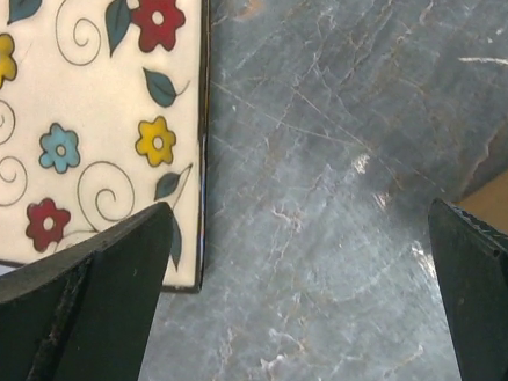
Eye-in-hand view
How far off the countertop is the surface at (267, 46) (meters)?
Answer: 0.000 m.
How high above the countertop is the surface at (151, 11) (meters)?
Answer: 0.015 m.
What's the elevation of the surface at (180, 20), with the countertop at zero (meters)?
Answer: 0.016 m.
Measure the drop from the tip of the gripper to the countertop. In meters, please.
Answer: 0.146 m.
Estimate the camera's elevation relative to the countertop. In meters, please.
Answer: 0.287 m.
